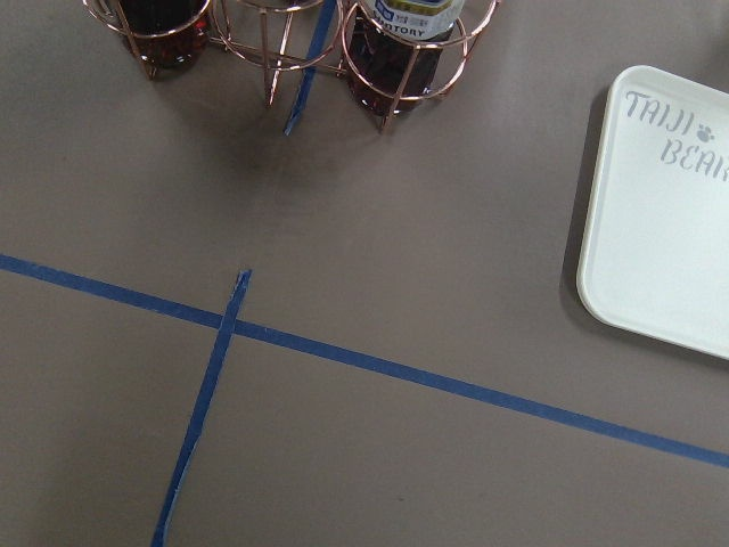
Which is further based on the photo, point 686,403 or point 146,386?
point 686,403

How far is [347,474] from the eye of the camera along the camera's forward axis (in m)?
0.36

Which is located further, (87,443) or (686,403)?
(686,403)

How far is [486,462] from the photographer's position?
0.37 m

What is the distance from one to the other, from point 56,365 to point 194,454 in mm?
108

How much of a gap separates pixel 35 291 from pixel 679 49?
545mm

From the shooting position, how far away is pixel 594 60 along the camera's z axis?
0.44 meters

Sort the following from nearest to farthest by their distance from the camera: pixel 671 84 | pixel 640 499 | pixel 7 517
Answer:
1. pixel 7 517
2. pixel 640 499
3. pixel 671 84

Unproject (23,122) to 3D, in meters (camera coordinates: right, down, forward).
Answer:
(-0.242, -0.109, 0.373)

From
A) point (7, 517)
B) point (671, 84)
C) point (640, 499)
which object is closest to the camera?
point (7, 517)

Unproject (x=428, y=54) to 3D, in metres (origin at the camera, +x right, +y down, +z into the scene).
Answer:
(0.040, -0.140, 0.334)

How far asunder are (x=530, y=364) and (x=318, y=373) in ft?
0.51

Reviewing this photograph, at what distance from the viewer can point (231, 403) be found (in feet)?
1.18

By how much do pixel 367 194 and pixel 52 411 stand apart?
0.26 metres

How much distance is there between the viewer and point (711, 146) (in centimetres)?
44.2

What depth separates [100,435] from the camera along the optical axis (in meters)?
0.34

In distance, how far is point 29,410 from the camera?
34.1 cm

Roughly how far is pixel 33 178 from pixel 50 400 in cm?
15.3

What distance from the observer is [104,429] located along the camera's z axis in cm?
34.5

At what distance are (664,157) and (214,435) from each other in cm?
41.0

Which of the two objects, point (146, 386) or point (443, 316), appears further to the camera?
point (443, 316)

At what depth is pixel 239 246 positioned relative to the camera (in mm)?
378

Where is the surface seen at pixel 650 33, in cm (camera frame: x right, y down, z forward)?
(24.8, -21.0, 45.7)
